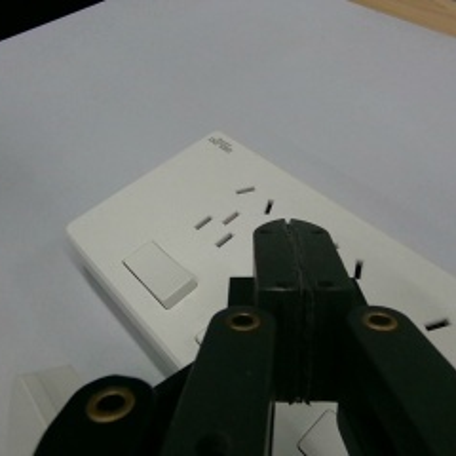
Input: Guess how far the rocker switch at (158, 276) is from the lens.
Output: Depth: 14.7 cm.
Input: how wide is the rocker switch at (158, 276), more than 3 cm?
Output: no
